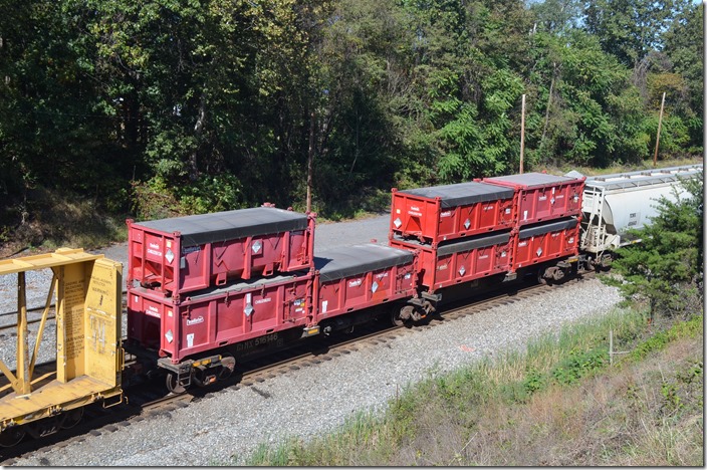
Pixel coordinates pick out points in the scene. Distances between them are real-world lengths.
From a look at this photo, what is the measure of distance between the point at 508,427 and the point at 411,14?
31307 mm

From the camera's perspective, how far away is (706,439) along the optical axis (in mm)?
9445

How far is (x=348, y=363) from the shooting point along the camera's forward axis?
1638 centimetres

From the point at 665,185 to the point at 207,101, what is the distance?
56.5ft

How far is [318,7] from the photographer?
2759 centimetres

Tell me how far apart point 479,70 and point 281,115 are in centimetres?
1288

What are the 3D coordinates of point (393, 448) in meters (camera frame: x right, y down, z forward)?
(0.60, 3.23, 11.15)

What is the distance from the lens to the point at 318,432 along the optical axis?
12.8 m

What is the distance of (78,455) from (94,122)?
17.3 meters

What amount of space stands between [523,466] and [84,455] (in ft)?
22.4

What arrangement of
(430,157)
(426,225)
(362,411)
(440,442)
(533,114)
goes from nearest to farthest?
(440,442) < (362,411) < (426,225) < (430,157) < (533,114)

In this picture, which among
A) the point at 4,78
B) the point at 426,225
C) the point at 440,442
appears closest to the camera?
the point at 440,442

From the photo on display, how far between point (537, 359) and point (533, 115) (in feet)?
111

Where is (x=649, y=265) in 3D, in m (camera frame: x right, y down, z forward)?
(6.93, 0.72, 17.25)

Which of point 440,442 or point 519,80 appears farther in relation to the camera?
point 519,80

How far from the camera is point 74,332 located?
1268 cm

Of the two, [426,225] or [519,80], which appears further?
[519,80]

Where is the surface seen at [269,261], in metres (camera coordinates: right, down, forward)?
(-1.72, 0.54, 15.07)

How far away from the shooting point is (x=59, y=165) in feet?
86.0

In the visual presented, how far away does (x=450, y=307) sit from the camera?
2100 centimetres

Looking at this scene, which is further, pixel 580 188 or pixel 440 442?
pixel 580 188

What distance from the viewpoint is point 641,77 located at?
65.7 m

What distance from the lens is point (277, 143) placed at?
33.5 meters
